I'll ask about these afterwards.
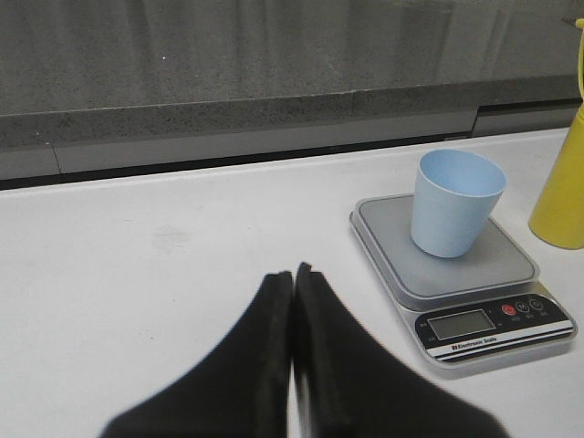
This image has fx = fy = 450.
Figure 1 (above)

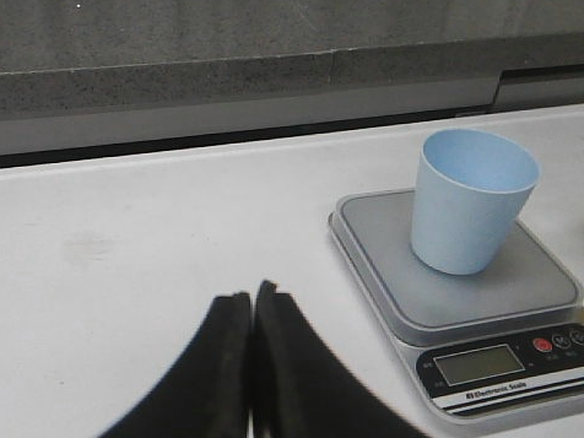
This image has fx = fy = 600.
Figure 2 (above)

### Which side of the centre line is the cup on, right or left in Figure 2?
right

